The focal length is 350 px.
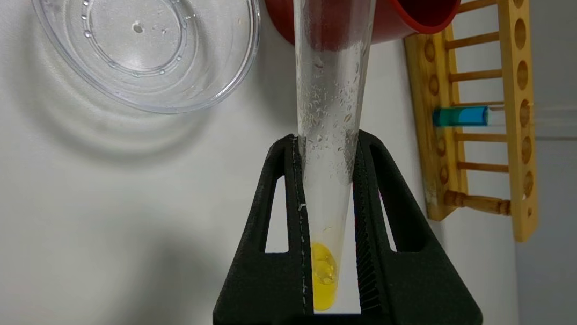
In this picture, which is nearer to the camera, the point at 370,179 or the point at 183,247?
the point at 370,179

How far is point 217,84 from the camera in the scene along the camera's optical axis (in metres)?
0.198

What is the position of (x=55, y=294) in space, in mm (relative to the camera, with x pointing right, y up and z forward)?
(-103, -58, 156)

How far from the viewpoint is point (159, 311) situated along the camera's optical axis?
18.6 centimetres

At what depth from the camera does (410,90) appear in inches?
12.32

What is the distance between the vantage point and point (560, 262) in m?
0.464

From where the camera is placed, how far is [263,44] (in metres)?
0.215

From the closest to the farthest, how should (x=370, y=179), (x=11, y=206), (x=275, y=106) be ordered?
(x=370, y=179)
(x=11, y=206)
(x=275, y=106)

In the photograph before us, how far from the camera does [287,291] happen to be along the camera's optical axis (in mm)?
82

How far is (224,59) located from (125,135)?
69 mm

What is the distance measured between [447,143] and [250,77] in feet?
0.712

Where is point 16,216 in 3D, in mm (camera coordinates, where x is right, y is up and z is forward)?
(-112, -22, 145)

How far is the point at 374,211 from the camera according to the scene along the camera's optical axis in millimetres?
101

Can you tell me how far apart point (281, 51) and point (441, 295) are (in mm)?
182

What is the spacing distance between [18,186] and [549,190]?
54.5 centimetres

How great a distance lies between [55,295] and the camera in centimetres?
15.6

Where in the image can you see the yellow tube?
[329, 123]

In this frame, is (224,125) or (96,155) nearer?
(96,155)
